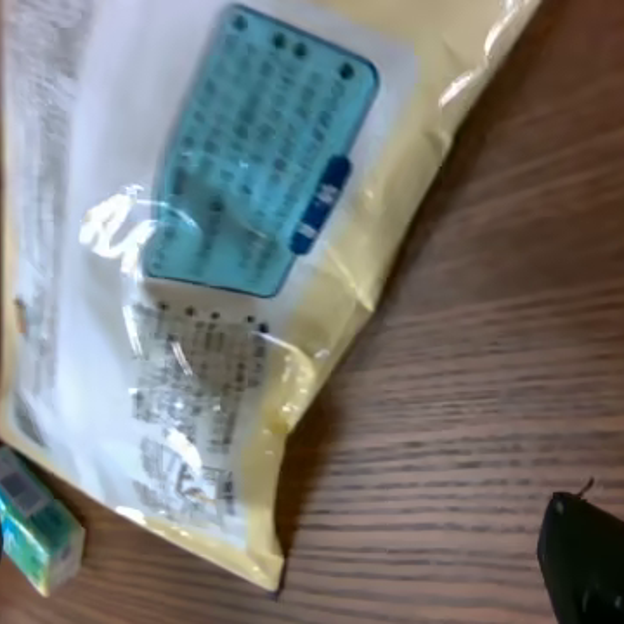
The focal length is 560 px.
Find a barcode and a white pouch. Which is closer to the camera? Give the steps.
Barcode: at (19, 487), depth: about 31.5 cm
White pouch: at (231, 129), depth: about 11.3 cm
Compare the depths: 11.3 < 31.5
Answer: white pouch
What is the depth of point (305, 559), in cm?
19.7
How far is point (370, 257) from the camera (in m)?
0.12
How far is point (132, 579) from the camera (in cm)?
30.2
